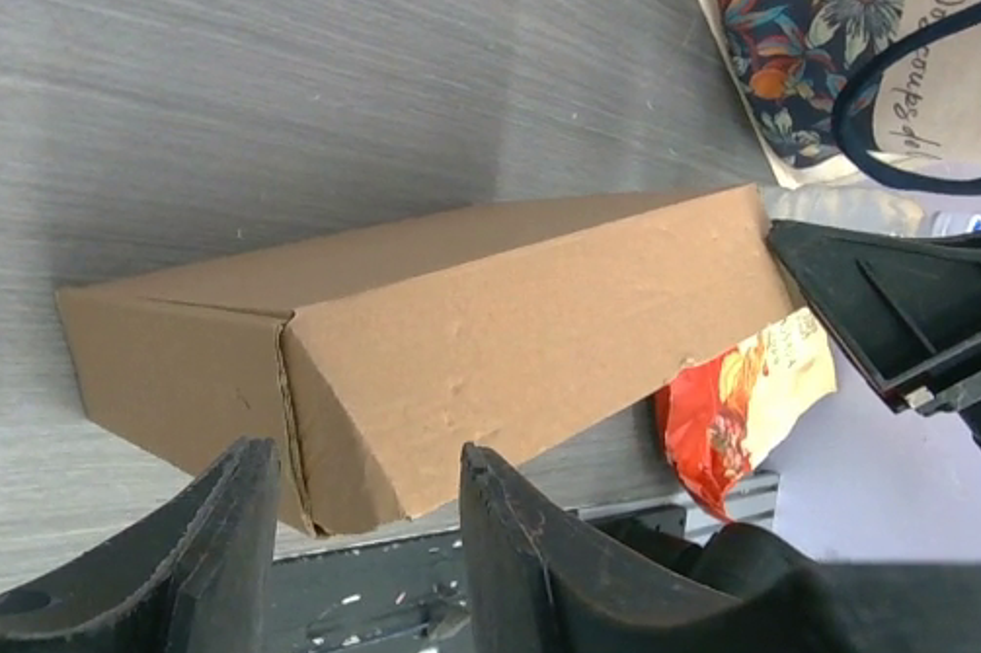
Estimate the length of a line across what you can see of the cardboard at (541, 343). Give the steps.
Real span ≈ 29.1 cm
Endpoints: (114, 430), (787, 294)
Span in pixels = √((787 - 114)² + (430 - 294)²) = 687 px
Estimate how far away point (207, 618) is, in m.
0.09
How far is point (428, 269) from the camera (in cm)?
21.4
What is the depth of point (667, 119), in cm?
61.1
